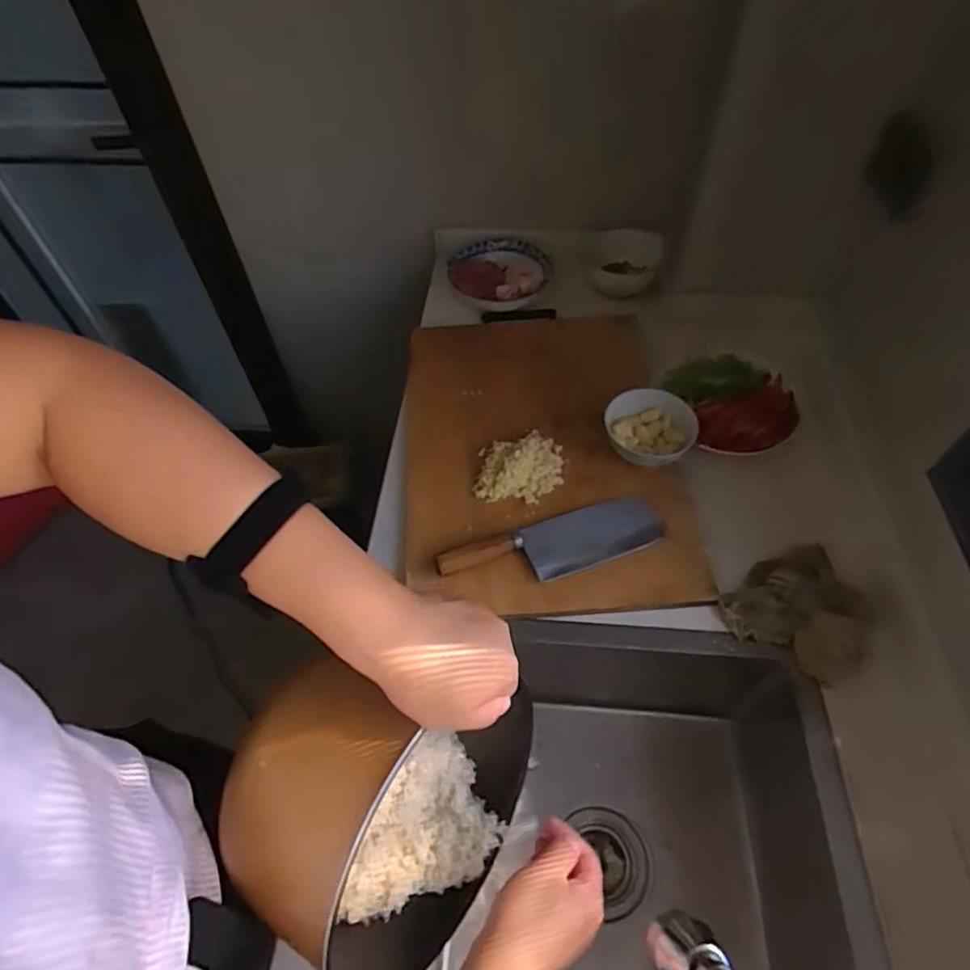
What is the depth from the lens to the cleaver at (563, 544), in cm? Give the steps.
Edges: (438, 573), (650, 508)
Actual span across the view ~ 25.3 cm
Span in the image = sqrt((650 - 438)**2 + (573 - 508)**2) = 222 px
Focal length ~ 590 px
Distance from the camera = focal length * actual span / span in the image = 590 * 25.3 / 222 = 67.2 cm
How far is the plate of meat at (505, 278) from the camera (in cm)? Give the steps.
Edges: (446, 273), (551, 273)
Actual span across the view ~ 17.1 cm
Span in the image = 551 - 446 = 105 px
Distance from the camera = focal length * actual span / span in the image = 590 * 17.1 / 105 = 96.1 cm
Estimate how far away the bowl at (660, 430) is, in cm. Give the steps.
Edges: (604, 425), (699, 425)
Actual span across the view ~ 12.1 cm
Span in the image = 699 - 604 = 95 px
Distance from the camera = focal length * actual span / span in the image = 590 * 12.1 / 95 = 75.1 cm
